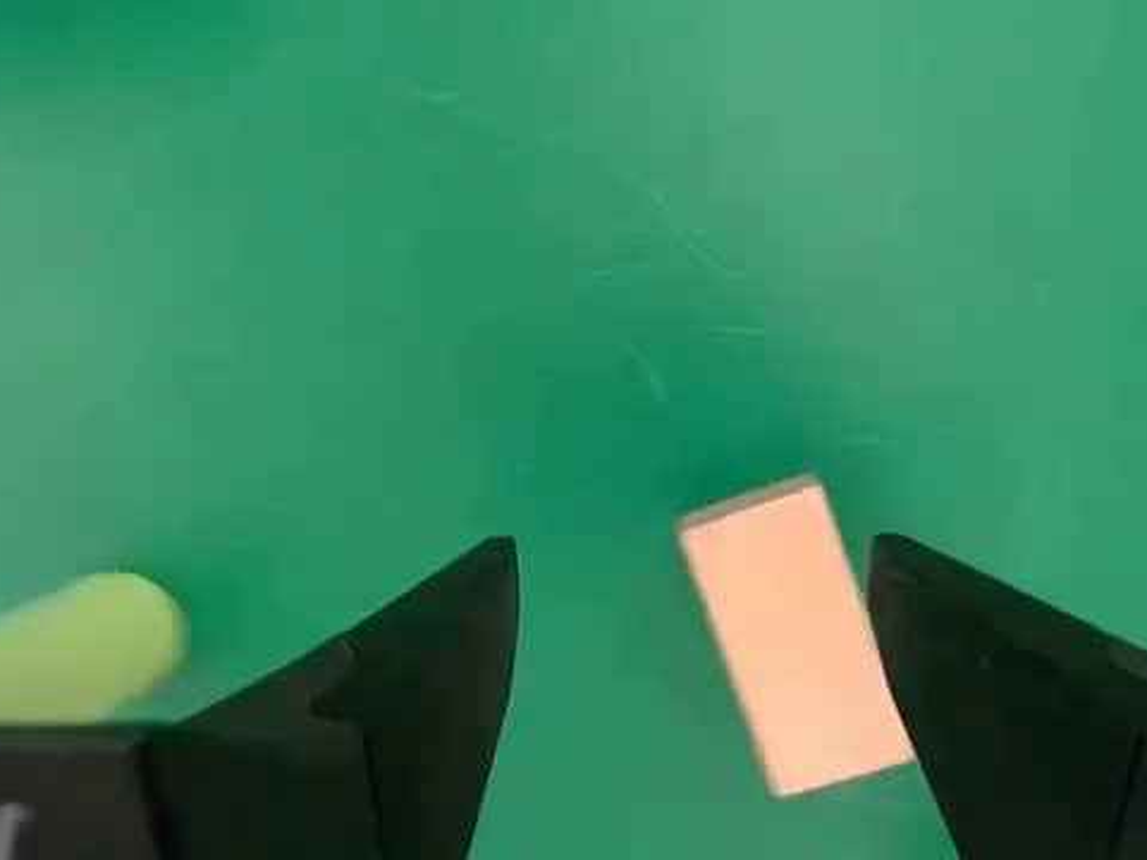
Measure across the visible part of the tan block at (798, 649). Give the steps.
Actual span ≈ 6.5 cm
Edge pixels: (745, 495), (845, 782)
Span in pixels = √((845 − 745)² + (782 − 495)²) = 304 px
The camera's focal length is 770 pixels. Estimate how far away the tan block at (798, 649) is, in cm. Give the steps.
Depth = focal length × actual span / span in pixels = 770 × 6.5 / 304 = 16.5 cm
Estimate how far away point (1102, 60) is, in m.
0.149
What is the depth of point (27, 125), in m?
0.179
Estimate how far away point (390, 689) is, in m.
0.063
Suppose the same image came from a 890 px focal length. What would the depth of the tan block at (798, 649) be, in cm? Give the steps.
Depth = focal length × actual span / span in pixels = 890 × 6.5 / 304 = 19.0 cm
